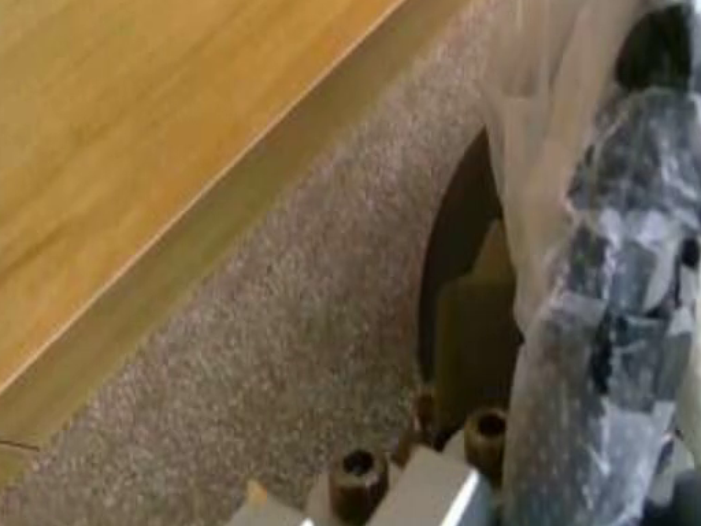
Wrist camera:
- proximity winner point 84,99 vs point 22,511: Point 84,99.
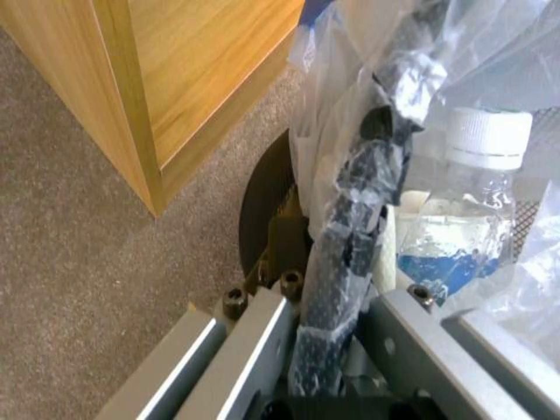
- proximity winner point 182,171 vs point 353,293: Point 353,293.
